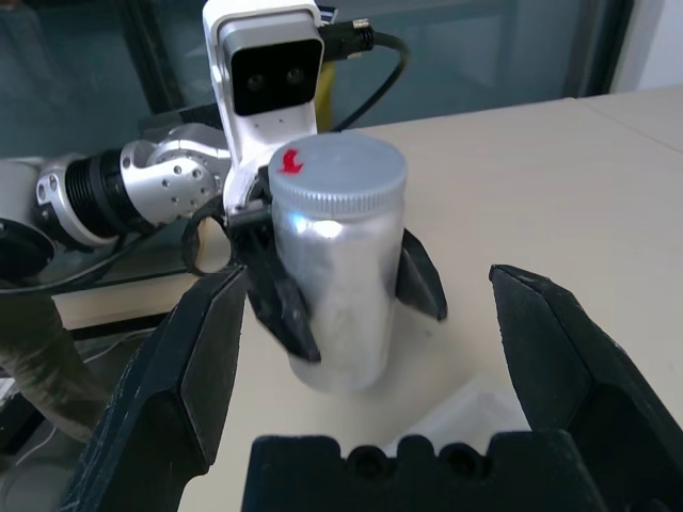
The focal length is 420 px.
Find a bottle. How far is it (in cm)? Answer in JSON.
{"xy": [342, 288], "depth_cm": 16.8}
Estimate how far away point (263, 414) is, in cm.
30.4
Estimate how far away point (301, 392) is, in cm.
31.7
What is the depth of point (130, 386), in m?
0.076
